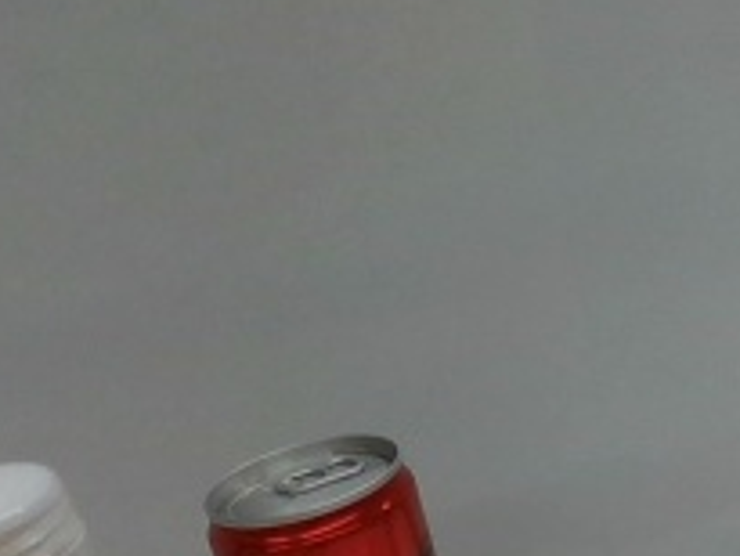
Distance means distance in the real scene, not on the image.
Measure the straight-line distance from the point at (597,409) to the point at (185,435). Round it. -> 15 cm
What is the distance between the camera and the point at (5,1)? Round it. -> 57 cm
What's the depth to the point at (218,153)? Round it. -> 59 cm
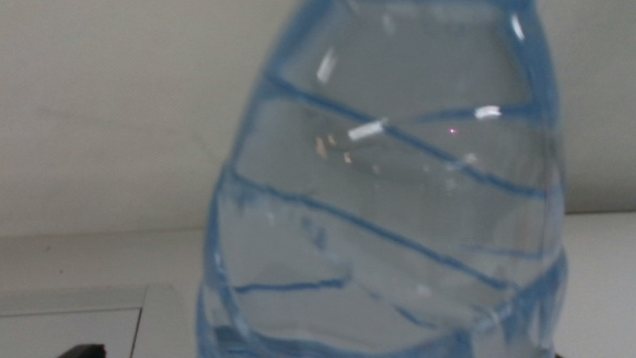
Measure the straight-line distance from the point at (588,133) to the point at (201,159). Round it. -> 26 cm
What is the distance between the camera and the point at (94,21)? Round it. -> 25 cm
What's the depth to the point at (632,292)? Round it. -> 28 cm
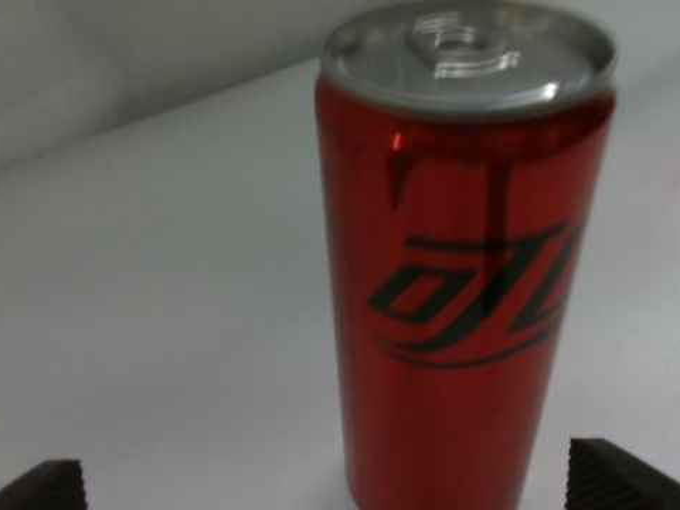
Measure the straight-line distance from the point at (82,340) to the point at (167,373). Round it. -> 4 cm
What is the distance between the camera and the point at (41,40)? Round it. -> 34 cm
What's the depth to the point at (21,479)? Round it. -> 10 cm
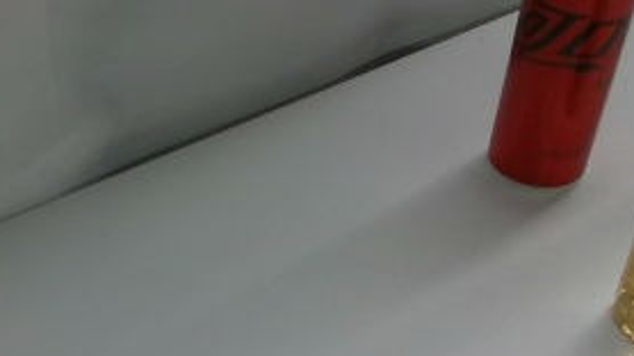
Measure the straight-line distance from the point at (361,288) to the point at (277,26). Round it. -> 21 cm
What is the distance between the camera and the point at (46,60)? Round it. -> 54 cm
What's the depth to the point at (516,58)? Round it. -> 58 cm
